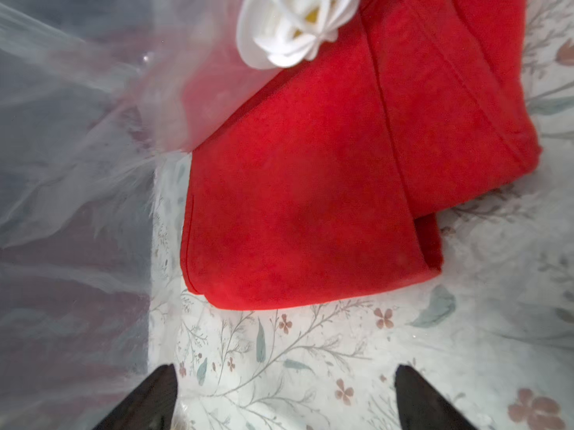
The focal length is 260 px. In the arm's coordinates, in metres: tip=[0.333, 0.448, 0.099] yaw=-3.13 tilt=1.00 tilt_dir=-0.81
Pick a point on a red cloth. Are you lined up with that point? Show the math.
Red cloth: pixel (381, 132)
Spot straight below the gripper: (396, 349)
Gap right in the image ≈ 0.016 m (measured in the arm's xy plane; from this camera angle, the point appears left of the landing spot)
Gap up in the image ≈ 0.106 m
Image right, in the arm's axes = (cos(yaw), sin(yaw)) = (cos(-3.13), sin(-3.13)) = (-1.000, -0.012)
Image up, in the arm's axes = (-sin(yaw), cos(yaw)) = (0.012, -1.000)
Move = gap right × image right + gap up × image up = 0.016 × (-1.000, -0.012) + 0.106 × (0.012, -1.000) = (-0.015, -0.106) m
Goal = tip + move = (0.333, 0.448) + (-0.015, -0.106) = (0.318, 0.342) m
Distance to move = √((-0.015)² + (-0.106)²) = 0.107 m
Lined up (within 0.02 m)? 0.107 ≥ 0.02, so no
